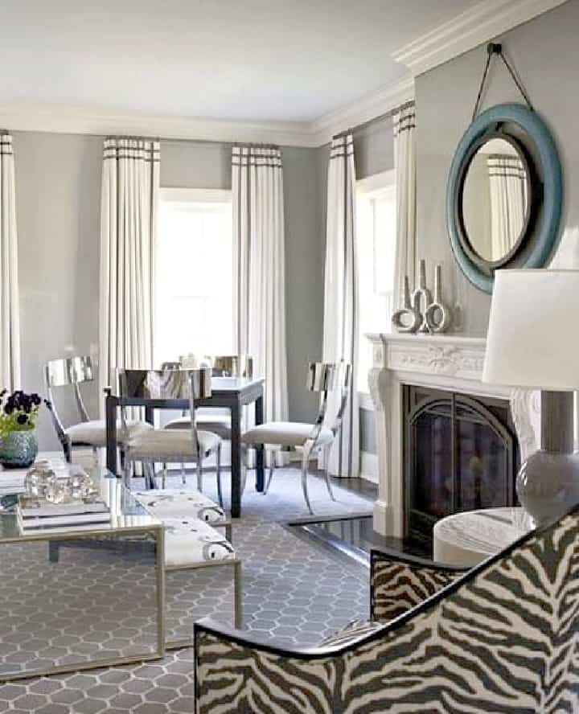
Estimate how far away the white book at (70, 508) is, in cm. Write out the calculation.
Edge pixels: (19, 511), (106, 505)
Actual size ≈ 32.0 cm
Apparent size = sqrt((106 - 19)^2 + (511 - 505)^2) = 87 px
Focal length ≈ 890 px
Depth = focal length * actual size / apparent size = 890 * 32.0 / 87 = 327.4 cm
